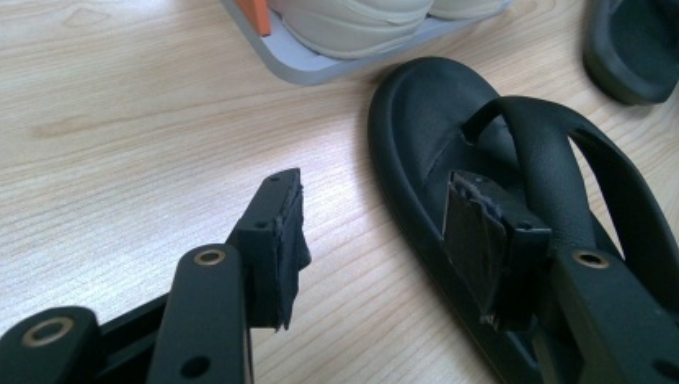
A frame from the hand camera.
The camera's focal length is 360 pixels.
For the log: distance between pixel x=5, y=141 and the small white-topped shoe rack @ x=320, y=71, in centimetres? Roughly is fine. Looks like 15 cm.
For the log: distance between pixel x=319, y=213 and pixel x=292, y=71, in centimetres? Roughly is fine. Looks like 8 cm.
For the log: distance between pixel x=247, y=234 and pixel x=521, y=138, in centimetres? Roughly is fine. Looks like 14 cm.
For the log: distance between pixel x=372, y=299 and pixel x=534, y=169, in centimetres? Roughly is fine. Looks like 10 cm.
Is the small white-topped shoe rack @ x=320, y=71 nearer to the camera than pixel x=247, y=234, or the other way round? Pixel x=247, y=234 sits closer.
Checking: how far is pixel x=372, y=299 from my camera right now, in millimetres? 169 mm or so.
